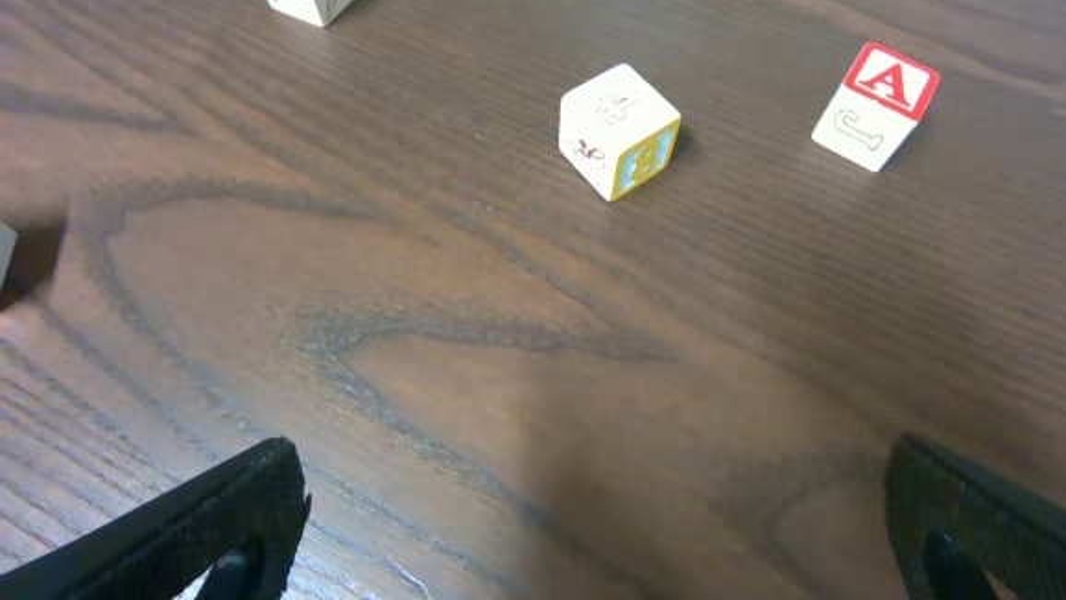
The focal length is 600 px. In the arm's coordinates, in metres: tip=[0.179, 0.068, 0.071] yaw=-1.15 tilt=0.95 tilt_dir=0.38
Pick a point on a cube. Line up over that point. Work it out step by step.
Cube: pixel (620, 120)
Spot straight below the gripper: (567, 536)
Gap right in the image ≈ 0.014 m
Gap up in the image ≈ 0.125 m
Image right, in the arm's axes = (cos(yaw), sin(yaw)) = (cos(-1.15), sin(-1.15)) = (0.408, -0.913)
Image up, in the arm's axes = (-sin(yaw), cos(yaw)) = (0.913, 0.408)
Move = gap right · image right + gap up · image up = 0.014 · (0.408, -0.913) + 0.125 · (0.913, 0.408) = (0.120, 0.038) m
Goal = tip + move = (0.179, 0.068) + (0.120, 0.038) = (0.299, 0.106) m
Distance to move = √(0.120² + 0.038²) = 0.126 m
Lined up before moving (within 0.02 m)? 0.126 ≥ 0.02, so no
